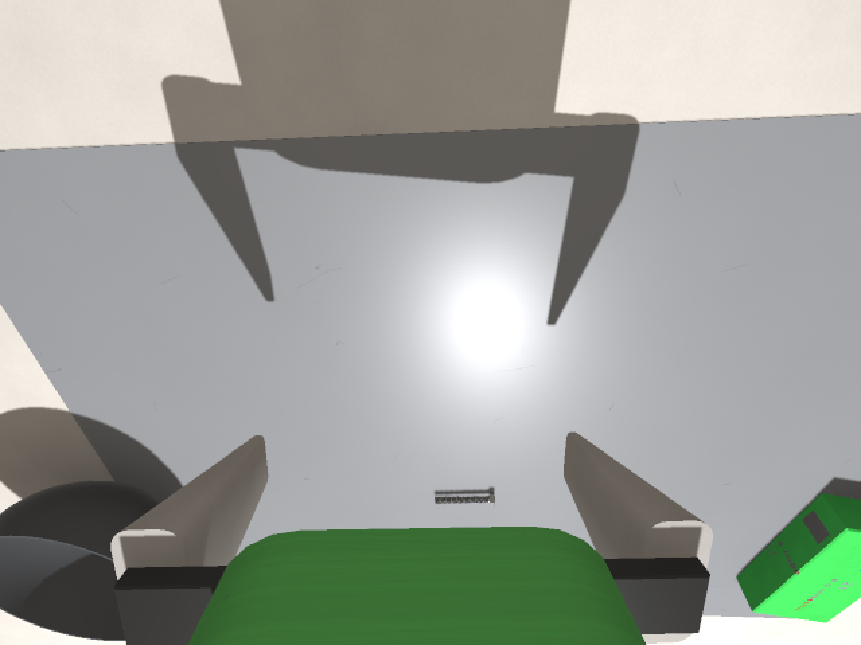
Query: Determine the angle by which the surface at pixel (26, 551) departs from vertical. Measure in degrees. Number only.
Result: 21
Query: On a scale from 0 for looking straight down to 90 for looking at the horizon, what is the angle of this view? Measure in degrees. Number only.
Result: 34
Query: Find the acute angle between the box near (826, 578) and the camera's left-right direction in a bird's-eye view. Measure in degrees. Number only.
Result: 80
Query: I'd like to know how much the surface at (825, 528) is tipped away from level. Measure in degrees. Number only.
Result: 90
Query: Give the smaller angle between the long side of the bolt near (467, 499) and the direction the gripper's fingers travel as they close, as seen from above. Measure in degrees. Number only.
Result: 7
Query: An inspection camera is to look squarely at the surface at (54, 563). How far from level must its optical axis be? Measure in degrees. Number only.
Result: 26
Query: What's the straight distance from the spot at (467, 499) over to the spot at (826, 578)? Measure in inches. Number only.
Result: 7.2
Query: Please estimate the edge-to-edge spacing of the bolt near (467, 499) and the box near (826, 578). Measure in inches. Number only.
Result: 6.0
